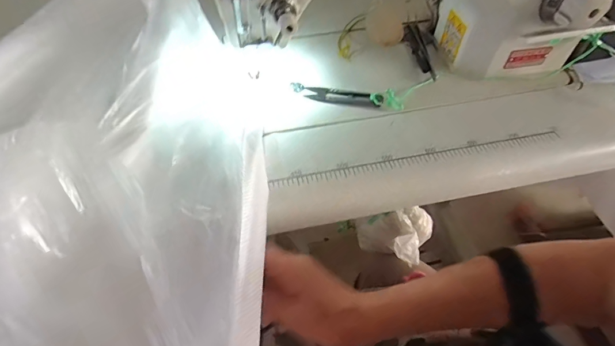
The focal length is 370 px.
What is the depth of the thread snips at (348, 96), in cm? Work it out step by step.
Edge pixels: (305, 95), (381, 103)
Actual size ~ 9.4 cm
Size in pixels = sqrt((381 - 305)**2 + (103 - 95)**2) = 76 px
Depth = focal length * actual size / size in pixels = 370 * 9.4 / 76 = 45.8 cm
